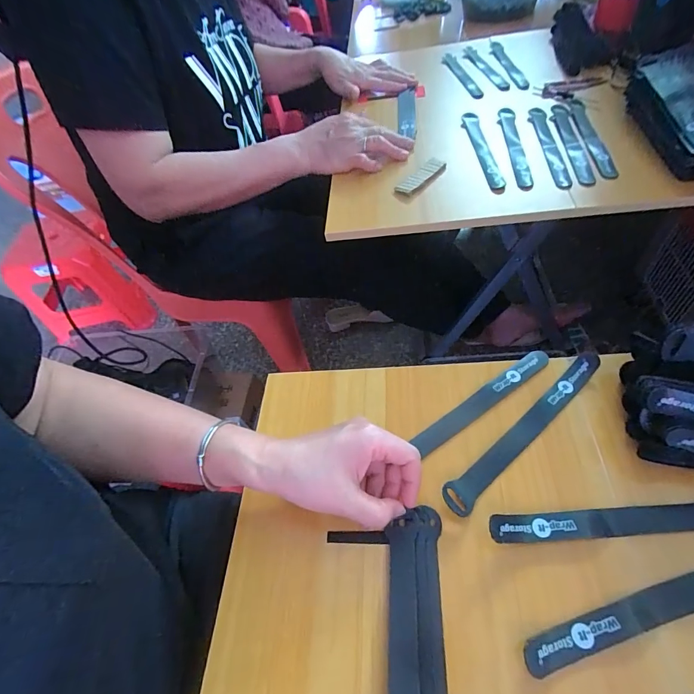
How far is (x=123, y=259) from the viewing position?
79.6 cm

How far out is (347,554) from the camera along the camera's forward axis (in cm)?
28.9

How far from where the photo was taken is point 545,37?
0.881 metres

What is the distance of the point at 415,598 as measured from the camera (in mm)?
263

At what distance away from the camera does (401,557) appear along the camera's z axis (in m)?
0.279

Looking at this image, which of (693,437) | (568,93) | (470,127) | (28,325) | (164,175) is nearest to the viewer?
(693,437)

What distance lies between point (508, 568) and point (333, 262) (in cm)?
56.7

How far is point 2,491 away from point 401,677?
0.245 m

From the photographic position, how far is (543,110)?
2.019 ft

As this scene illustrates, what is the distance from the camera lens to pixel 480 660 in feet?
0.774

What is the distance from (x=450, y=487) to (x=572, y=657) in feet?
0.405

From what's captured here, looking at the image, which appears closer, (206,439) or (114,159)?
(206,439)

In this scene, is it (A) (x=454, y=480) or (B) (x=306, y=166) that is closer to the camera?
(A) (x=454, y=480)

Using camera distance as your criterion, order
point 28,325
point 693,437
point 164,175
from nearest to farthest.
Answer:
1. point 693,437
2. point 28,325
3. point 164,175

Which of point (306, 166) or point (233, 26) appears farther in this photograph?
point (233, 26)

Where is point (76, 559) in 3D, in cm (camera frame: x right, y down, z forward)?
(-12.5, 9.9, 18.6)

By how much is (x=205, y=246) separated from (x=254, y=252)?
0.082m

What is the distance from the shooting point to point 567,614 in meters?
0.241

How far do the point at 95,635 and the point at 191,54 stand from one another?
2.215 ft

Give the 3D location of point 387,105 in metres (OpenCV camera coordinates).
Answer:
(0.082, -0.462, 0.727)

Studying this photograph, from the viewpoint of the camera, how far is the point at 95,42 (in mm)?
628

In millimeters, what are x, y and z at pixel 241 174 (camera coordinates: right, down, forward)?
(-144, -242, 548)

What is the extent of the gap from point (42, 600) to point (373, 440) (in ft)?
0.607
